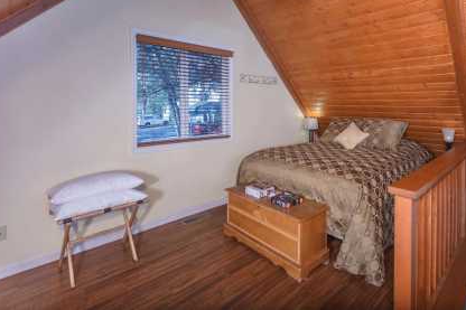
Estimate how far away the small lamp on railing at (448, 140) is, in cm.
299.0
